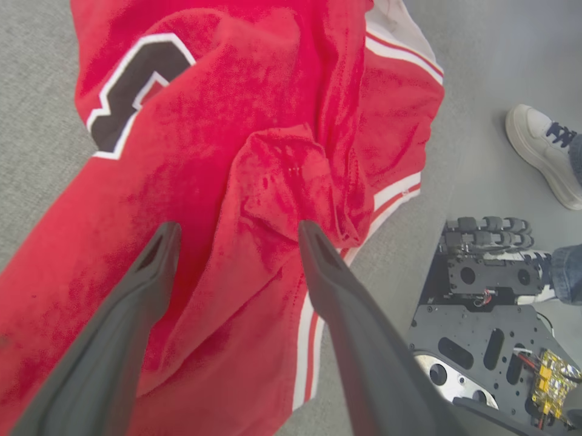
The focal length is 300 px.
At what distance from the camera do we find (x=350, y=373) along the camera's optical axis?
0.07m

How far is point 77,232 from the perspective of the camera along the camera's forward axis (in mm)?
91

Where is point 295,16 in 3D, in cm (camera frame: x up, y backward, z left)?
(10.3, -14.8, -0.2)

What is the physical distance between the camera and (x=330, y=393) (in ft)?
0.54

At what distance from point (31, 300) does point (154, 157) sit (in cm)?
6.4

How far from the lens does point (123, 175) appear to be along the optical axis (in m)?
0.10

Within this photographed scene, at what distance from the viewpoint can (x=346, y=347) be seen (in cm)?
7.0

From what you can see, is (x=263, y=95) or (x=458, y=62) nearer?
(x=263, y=95)

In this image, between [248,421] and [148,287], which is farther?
[248,421]

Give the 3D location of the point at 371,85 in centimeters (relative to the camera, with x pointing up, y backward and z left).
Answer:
(8.2, -18.7, -4.9)

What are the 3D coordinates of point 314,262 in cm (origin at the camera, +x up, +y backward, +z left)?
(-1.3, -8.6, -0.6)

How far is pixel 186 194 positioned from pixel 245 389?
8.9 cm

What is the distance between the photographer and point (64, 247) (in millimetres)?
90

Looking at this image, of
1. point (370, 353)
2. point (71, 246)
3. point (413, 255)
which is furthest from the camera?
point (413, 255)

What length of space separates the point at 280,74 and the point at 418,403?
0.13 metres

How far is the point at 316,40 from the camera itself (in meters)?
0.16

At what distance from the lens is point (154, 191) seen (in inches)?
4.07

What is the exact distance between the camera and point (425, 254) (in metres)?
0.21

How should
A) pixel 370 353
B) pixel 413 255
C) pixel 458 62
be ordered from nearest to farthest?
pixel 370 353
pixel 413 255
pixel 458 62

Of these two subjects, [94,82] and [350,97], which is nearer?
[94,82]

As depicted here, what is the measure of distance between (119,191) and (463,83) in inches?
10.94

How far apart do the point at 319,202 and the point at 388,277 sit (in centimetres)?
8.7

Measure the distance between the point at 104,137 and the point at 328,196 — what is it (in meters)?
0.10
